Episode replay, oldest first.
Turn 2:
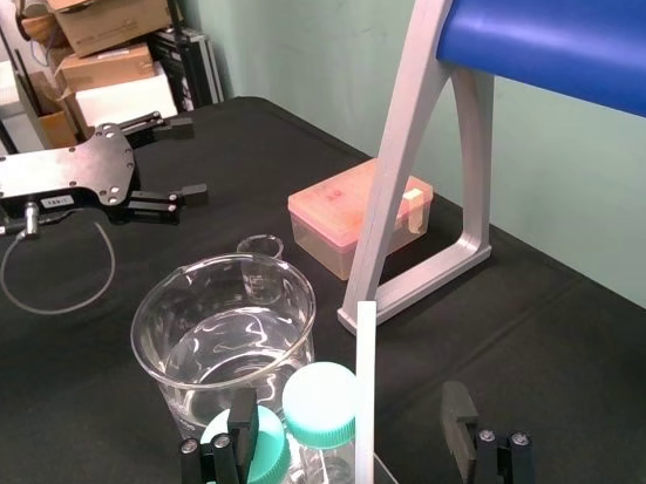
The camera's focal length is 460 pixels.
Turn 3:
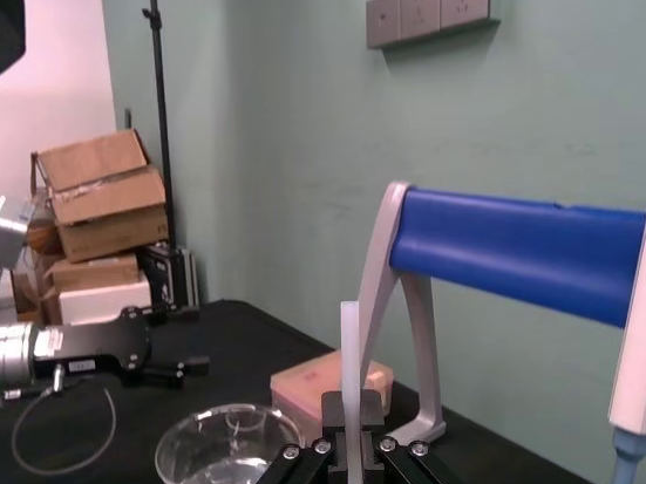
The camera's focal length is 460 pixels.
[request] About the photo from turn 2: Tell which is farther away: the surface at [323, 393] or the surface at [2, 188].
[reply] the surface at [2, 188]
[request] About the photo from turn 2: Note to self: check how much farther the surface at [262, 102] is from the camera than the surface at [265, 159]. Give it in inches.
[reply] 6.1 inches
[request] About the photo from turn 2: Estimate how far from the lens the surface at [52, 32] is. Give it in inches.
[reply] 69.0 inches
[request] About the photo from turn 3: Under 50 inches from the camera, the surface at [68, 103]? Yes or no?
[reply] no
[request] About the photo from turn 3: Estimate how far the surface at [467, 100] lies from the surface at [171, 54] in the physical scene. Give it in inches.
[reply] 51.1 inches
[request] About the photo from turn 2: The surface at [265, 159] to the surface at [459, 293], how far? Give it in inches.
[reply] 12.9 inches
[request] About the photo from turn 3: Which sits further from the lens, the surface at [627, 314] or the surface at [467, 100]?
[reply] the surface at [467, 100]
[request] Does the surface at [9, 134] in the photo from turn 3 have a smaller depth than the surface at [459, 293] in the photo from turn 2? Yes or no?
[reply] no
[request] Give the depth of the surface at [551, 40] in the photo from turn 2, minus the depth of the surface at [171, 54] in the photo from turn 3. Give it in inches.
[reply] -57.6 inches
